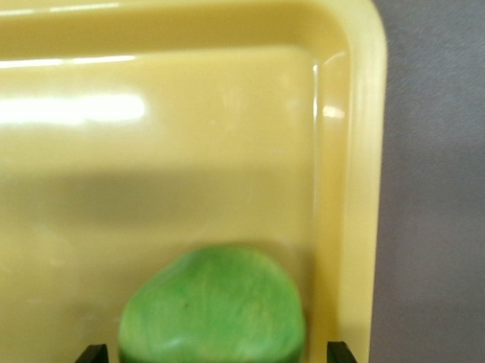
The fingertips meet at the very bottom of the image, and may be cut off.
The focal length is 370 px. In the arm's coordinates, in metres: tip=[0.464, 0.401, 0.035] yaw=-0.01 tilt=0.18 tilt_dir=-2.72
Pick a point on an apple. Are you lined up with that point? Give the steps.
Apple: at (212, 352)
Where the gripper would land: (218, 350)
Error right in the picture: about 0.005 m
Error up in the picture: about 0.018 m
Picture right, in the arm's axes = (cos(yaw), sin(yaw)) = (cos(-0.01), sin(-0.01)) = (1.000, -0.010)
Picture up, in the arm's axes = (-sin(yaw), cos(yaw)) = (0.010, 1.000)
Move = error right * picture right + error up * picture up = 0.005 * (1.000, -0.010) + 0.018 * (0.010, 1.000) = (0.005, 0.018) m
New position = tip + move = (0.464, 0.401) + (0.005, 0.018) = (0.469, 0.419) m
Length of the move = sqrt(0.005^2 + 0.018^2) = 0.019 m
Lined up (within 0.02 m)? 0.019 < 0.02, so yes
